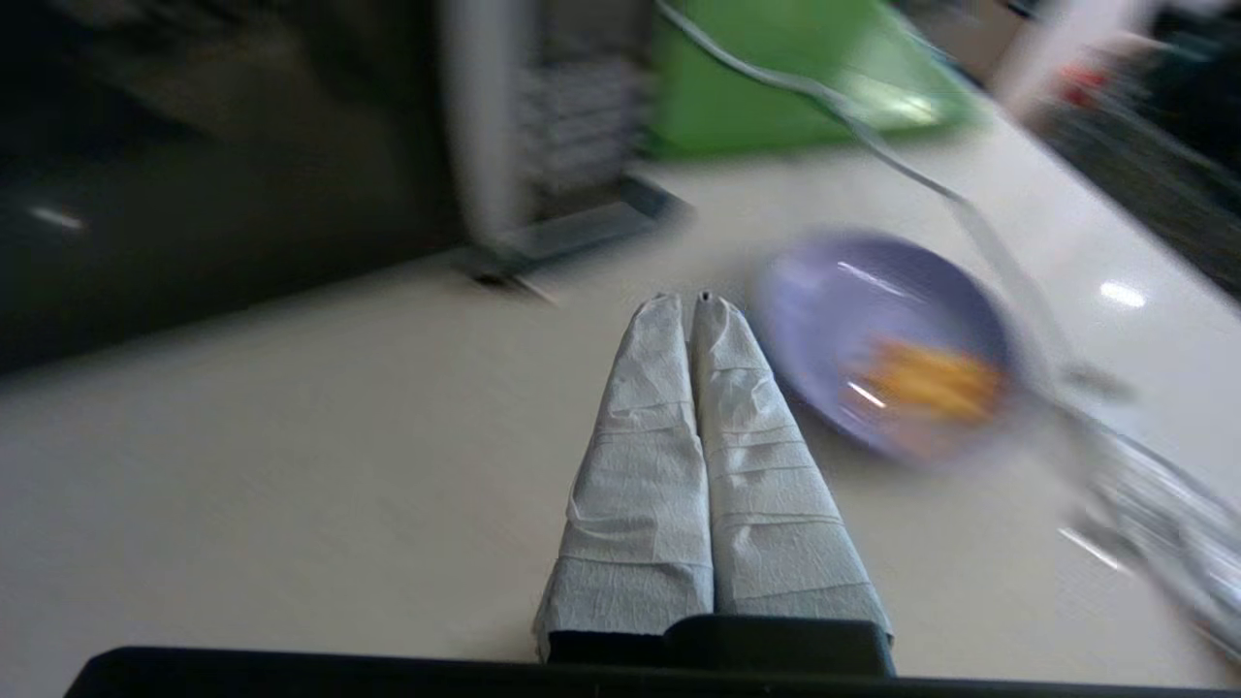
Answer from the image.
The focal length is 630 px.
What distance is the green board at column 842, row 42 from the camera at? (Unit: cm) Roughly 69.4 cm from the viewpoint.
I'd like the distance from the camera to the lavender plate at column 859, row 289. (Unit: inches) Roughly 19.6 in from the viewpoint.
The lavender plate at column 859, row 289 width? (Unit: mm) Something like 194 mm.
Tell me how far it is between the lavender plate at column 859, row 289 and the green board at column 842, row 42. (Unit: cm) It comes to 36.1 cm.
